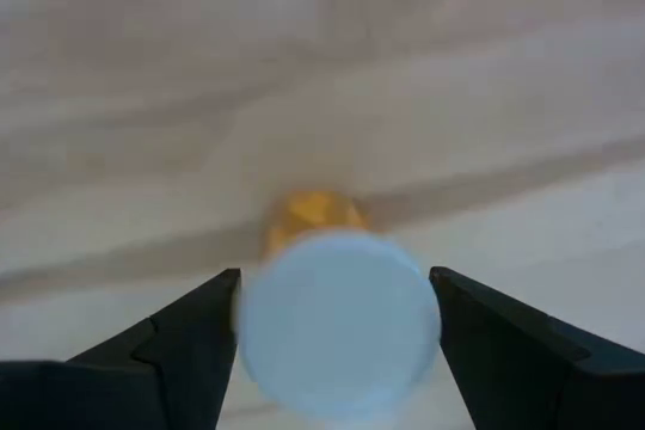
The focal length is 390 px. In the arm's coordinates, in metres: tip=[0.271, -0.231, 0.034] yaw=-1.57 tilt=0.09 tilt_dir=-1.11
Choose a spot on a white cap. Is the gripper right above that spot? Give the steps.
White cap: at (339, 311)
Spot straight below the gripper: (335, 286)
Error right in the image ~ -0.004 m
Error up in the image ~ 0.009 m, after correcting for the viewing angle (in raw pixels, the point is below the landing spot)
Image right, in the arm's axes = (cos(yaw), sin(yaw)) = (cos(-1.57), sin(-1.57)) = (0.001, -1.000)
Image up, in the arm's axes = (-sin(yaw), cos(yaw)) = (1.000, 0.001)
Move = error right * image right + error up * image up = -0.004 * (0.001, -1.000) + 0.009 * (1.000, 0.001) = (0.009, 0.004) m
Target = tip + move = (0.271, -0.231) + (0.009, 0.004) = (0.280, -0.227) m
Distance to move = sqrt(0.009**2 + 0.004**2) = 0.010 m
Lined up (within 0.02 m)? 0.010 < 0.02, so yes
